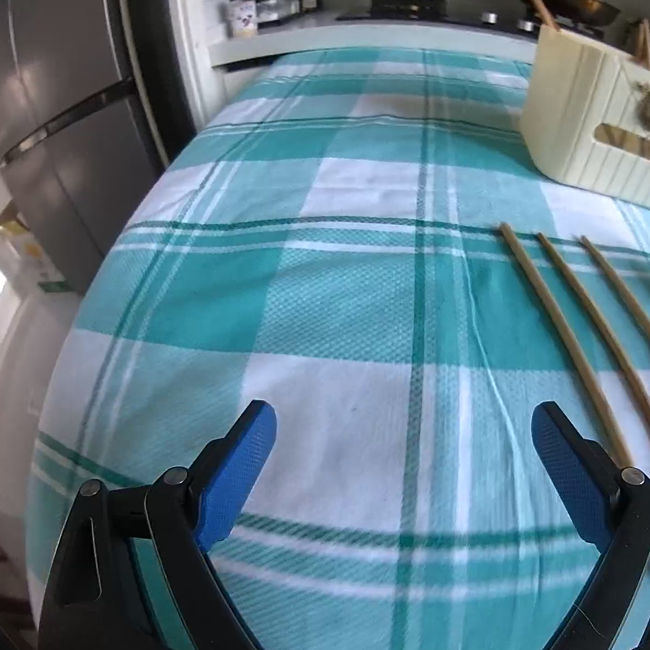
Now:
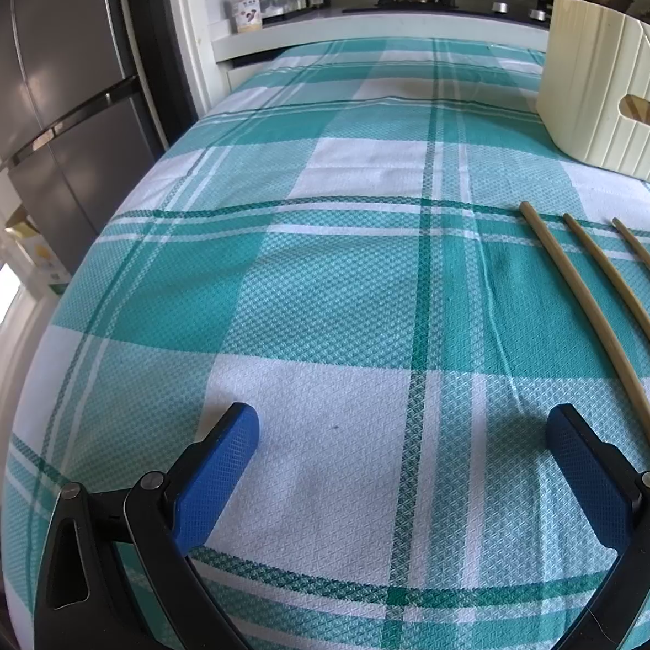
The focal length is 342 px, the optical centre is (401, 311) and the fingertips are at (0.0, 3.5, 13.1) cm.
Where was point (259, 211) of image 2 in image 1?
[274, 227]
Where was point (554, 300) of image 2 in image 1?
[525, 308]
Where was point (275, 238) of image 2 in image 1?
[292, 253]
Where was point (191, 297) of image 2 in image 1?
[221, 304]
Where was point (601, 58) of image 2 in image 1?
[579, 91]
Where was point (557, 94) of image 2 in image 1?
[538, 120]
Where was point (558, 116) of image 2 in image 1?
[538, 141]
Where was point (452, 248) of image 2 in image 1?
[442, 264]
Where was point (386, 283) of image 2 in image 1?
[389, 294]
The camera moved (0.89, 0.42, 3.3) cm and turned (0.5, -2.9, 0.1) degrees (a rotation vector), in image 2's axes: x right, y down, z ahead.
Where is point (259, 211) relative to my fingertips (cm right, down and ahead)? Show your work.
Same point in image 1: (274, 227)
Lens distortion: too large to triangulate
Depth ≈ 17.1 cm
Right of the camera ≈ -7.9 cm
Down from the camera ≈ -5.5 cm
From the fingertips = (right, down, depth) - fingertips = (-7.9, -5.5, 17.1) - (0.0, 3.5, 13.1) = (-7.9, -9.0, 4.0) cm
Between the fingers? no
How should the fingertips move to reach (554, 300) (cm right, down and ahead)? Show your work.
Same point in image 1: (525, 308)
Lens distortion: small
With the camera's turn undone = (525, 308) rotated by (-0.5, 2.9, -0.1) degrees = (545, 311)
Disparity in y = 311 - 300 = 11 px
Pixels from centre = 311 - 311 = 0 px
Depth = (focal length · move down - pixels from centre · move ahead) / disparity = (342 · 0.42 - 0 · 3.3) / 11 = (143.64 - 0) / 11 = 143.64 / 11 = 13.1 cm
Right of the camera ≈ 6.3 cm
Down from the camera ≈ -0.4 cm
From the fingertips = (right, down, depth) - fingertips = (6.3, -0.4, 13.1) - (0.0, 3.5, 13.1) = (6.3, -3.9, 0.0) cm
Between the fingers? no
